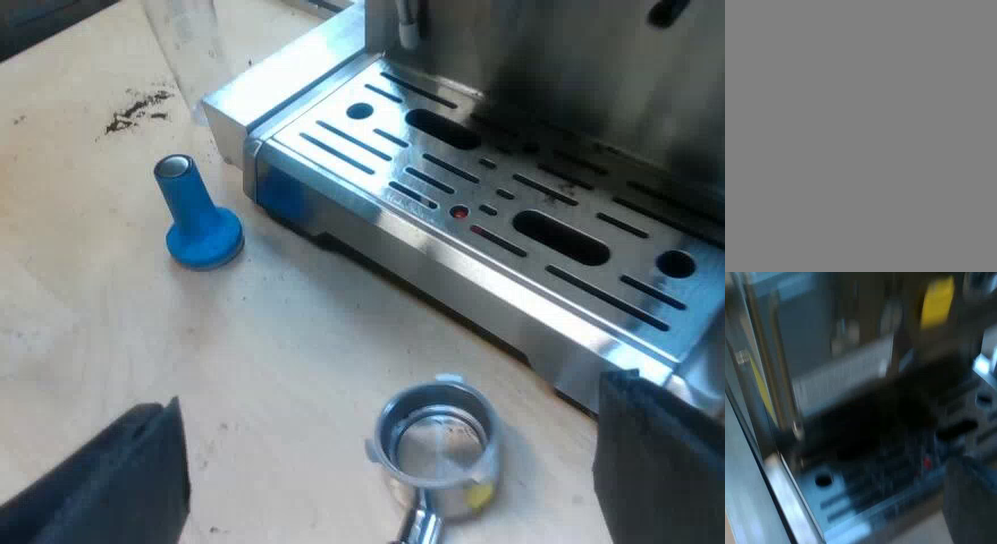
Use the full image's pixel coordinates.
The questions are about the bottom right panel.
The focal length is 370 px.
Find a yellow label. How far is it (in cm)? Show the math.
Pixel: (937, 301)
Edge pixels: (932, 327), (942, 279)
Apparent size = sqrt((942 - 932)^2 + (327 - 279)^2) = 49 px
True size ≈ 3.2 cm
Distance = focal length * true size / apparent size = 370 * 3.2 / 49 = 24.2 cm
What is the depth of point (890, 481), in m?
0.394
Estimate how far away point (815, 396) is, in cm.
22.8
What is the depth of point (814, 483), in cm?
40.1
